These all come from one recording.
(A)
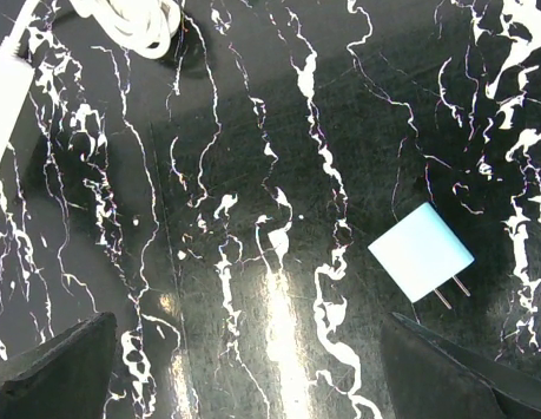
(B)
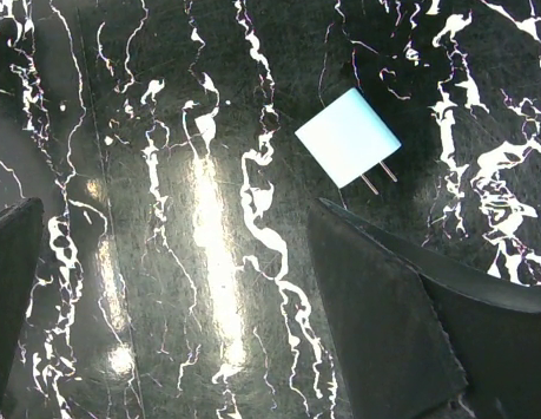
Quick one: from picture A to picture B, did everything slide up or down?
up
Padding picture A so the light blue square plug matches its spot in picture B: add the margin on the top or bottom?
bottom
